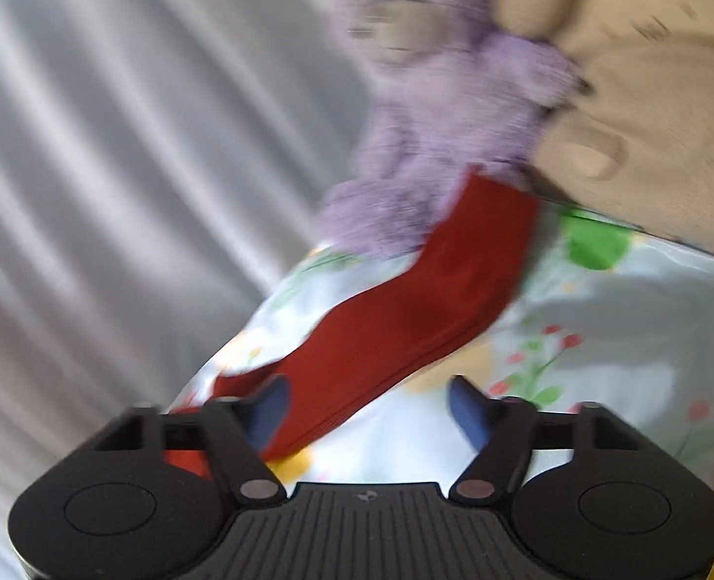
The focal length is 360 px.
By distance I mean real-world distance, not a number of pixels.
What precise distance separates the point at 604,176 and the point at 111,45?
63.2cm

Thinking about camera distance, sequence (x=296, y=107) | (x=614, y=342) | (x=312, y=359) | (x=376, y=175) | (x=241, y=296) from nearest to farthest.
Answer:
(x=614, y=342) < (x=312, y=359) < (x=376, y=175) < (x=296, y=107) < (x=241, y=296)

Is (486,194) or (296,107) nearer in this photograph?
(486,194)

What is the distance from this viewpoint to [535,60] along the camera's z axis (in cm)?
25.9

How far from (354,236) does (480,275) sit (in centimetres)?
17.2

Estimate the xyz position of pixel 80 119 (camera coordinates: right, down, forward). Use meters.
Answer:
(-0.406, -0.251, 0.378)

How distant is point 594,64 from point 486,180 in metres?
0.15

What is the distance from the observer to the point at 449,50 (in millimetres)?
301

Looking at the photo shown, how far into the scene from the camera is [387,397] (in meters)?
0.28

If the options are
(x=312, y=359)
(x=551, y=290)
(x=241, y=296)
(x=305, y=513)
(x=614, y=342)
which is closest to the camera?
(x=305, y=513)

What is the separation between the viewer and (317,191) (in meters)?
0.58

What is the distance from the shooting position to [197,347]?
0.58 meters

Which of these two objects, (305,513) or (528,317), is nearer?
(305,513)

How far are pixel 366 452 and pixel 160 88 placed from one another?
0.53 meters

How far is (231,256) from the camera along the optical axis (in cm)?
56.0

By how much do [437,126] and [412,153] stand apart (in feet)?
0.17

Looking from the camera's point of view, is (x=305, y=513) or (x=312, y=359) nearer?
(x=305, y=513)

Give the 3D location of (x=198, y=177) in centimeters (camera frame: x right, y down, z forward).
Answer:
(-23.5, -16.7, 49.0)

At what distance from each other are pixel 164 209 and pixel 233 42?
274 millimetres

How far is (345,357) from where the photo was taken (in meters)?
0.34

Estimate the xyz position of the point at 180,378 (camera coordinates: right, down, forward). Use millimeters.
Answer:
(-312, 154, 579)

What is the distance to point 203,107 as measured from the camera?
1.486 ft

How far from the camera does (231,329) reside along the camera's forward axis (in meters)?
0.60
